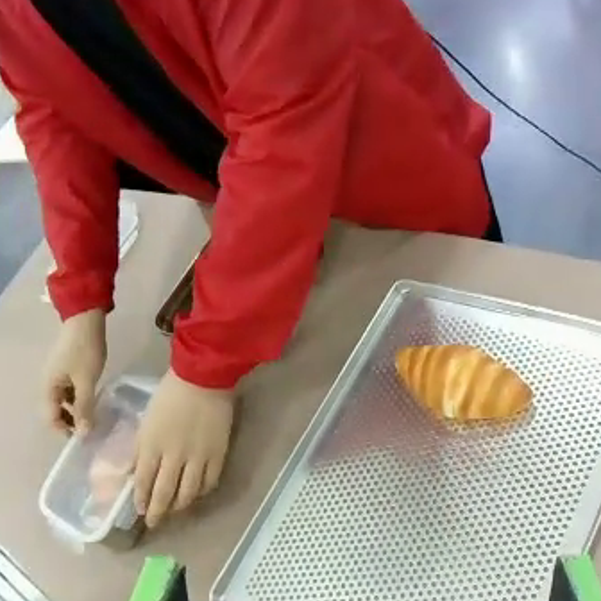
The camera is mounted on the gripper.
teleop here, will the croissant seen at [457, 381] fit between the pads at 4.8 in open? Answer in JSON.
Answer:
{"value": true}
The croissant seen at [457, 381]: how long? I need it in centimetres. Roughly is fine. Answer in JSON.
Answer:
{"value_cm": 12}
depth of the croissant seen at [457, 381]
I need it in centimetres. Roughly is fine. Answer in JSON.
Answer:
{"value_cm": 59}
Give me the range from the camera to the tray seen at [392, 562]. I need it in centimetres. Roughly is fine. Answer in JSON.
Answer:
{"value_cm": 57}
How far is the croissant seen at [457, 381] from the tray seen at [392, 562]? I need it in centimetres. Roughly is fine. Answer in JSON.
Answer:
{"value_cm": 17}
